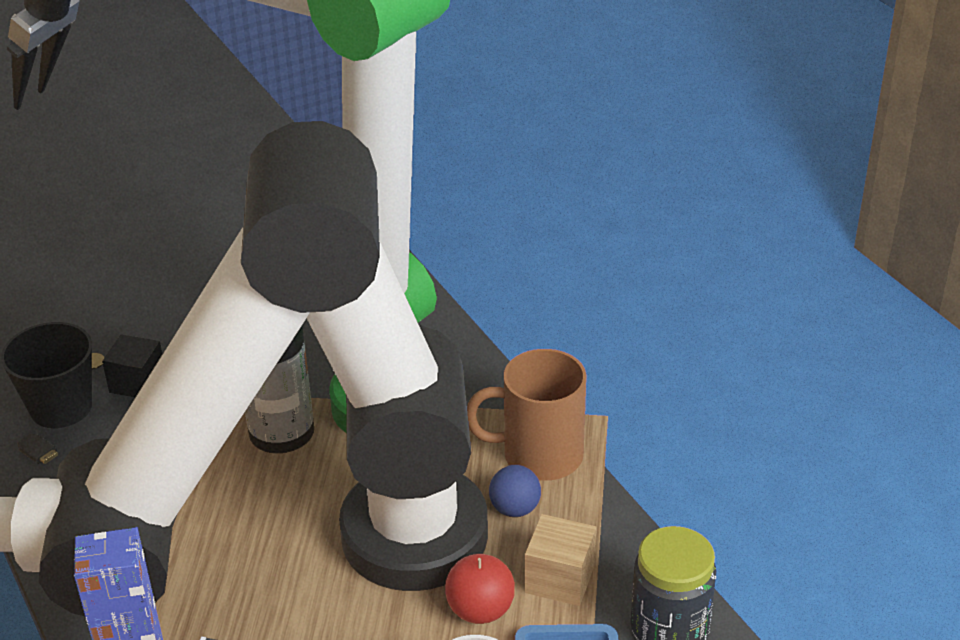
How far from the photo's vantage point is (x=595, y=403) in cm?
264.2

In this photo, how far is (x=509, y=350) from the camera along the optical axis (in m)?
2.754

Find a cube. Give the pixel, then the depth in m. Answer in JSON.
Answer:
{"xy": [130, 364], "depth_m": 1.554}

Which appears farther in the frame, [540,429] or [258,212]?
[540,429]

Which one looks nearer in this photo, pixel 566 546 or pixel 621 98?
pixel 566 546

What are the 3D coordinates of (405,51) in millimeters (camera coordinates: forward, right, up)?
(1256, -61, 219)

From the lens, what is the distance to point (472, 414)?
1.463m

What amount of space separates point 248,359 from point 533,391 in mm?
387

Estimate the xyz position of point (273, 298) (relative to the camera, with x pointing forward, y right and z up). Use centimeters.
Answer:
(116.5, -15.6, 1.6)

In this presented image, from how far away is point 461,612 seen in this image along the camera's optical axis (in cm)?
132.0

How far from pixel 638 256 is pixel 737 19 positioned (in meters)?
0.982

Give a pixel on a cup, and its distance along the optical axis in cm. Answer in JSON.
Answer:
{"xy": [49, 359], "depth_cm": 157.2}

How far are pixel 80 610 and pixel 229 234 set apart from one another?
2.053 feet

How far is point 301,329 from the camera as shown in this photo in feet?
4.756

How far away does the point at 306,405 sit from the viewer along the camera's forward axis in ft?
4.918

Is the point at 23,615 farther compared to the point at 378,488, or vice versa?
the point at 23,615

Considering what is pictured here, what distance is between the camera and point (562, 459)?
1.464 metres

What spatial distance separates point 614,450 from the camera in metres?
2.552

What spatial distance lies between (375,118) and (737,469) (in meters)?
1.387
